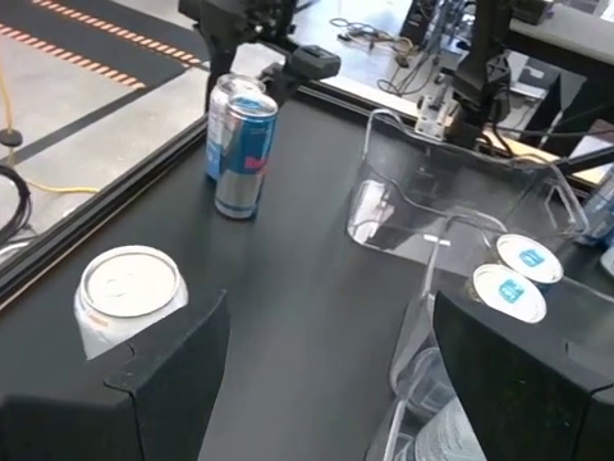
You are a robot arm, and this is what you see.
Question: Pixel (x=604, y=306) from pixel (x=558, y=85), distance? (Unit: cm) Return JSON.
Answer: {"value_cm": 110.6}

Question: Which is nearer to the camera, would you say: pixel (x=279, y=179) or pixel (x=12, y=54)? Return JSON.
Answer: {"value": "pixel (x=279, y=179)"}

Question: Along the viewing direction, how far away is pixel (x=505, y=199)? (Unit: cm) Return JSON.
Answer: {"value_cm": 62.9}

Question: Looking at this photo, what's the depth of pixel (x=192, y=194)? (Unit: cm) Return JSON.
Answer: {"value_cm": 51.0}

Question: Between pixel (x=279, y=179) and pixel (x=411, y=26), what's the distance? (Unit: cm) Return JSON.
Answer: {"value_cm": 388.7}

